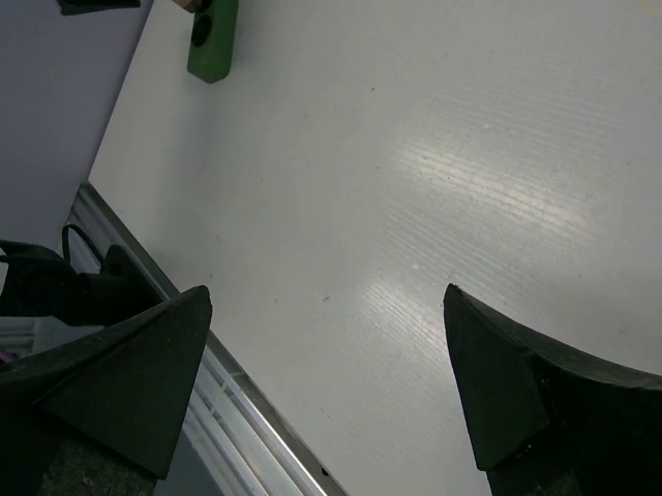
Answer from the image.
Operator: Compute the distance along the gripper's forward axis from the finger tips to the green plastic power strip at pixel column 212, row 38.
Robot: 38.6 cm in the pointing direction.
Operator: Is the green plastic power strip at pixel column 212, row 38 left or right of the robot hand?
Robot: That's left.
